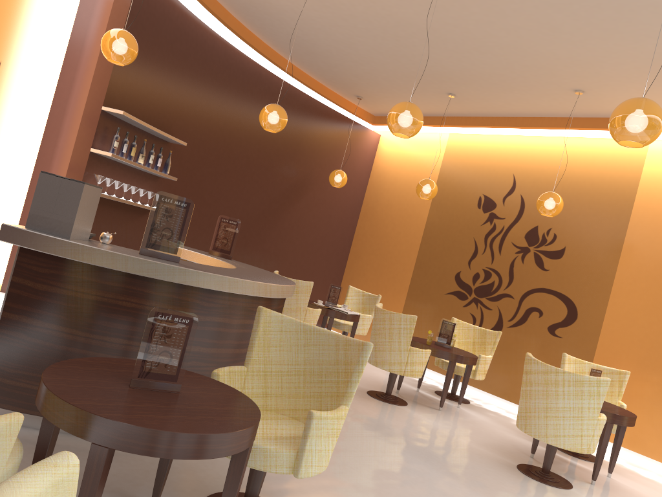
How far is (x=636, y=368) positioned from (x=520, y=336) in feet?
4.99

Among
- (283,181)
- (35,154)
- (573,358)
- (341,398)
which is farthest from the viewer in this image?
(283,181)

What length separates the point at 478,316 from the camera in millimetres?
8478

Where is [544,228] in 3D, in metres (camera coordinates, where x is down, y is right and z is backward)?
(-0.28, 2.99, -8.03)

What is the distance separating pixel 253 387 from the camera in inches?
126

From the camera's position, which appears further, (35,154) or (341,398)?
(35,154)

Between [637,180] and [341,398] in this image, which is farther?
[637,180]

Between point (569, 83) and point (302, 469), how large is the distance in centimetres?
561

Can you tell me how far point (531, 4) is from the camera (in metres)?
5.06

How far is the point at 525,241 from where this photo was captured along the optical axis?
8198 millimetres

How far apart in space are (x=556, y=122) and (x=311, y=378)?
6.01 meters

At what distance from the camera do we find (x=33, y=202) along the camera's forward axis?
10.9 feet

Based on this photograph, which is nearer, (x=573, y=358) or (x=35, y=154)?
(x=35, y=154)

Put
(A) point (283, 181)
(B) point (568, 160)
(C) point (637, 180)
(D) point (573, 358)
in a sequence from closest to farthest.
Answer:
1. (D) point (573, 358)
2. (C) point (637, 180)
3. (B) point (568, 160)
4. (A) point (283, 181)

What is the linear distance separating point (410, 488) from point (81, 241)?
2.69 metres

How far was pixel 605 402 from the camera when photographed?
19.3 feet

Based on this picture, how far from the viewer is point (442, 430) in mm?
5733

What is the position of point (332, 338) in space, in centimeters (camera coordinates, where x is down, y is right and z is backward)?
(51, 1, -322)

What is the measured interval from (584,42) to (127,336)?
488 cm

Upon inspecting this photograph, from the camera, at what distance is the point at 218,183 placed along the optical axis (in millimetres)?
8075

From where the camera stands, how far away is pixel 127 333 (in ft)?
11.1

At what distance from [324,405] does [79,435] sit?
4.79 ft

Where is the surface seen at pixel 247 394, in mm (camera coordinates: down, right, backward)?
(812, -463, -3192)
